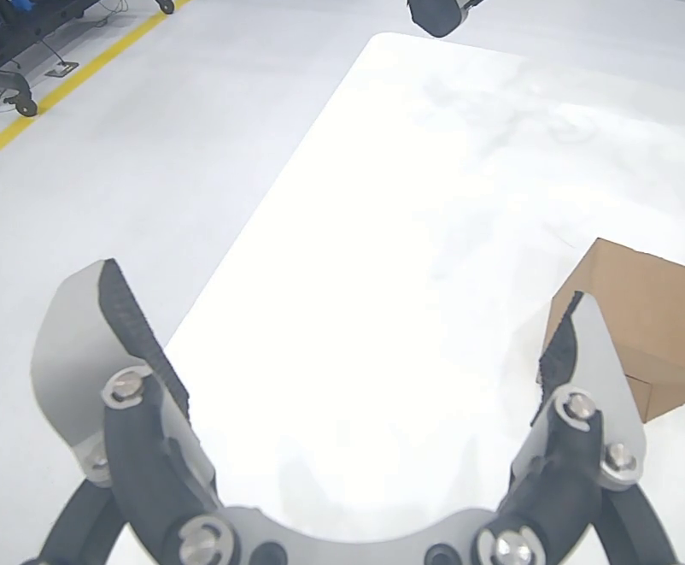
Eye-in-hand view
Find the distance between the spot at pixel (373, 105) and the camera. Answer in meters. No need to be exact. 0.50
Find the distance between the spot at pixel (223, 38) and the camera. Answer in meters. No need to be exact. 1.93
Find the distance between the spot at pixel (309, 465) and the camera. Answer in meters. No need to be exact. 0.27
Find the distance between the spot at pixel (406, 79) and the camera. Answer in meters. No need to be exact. 0.53
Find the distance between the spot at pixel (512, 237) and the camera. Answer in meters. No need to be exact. 0.38
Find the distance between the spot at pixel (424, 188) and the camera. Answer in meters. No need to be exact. 0.42
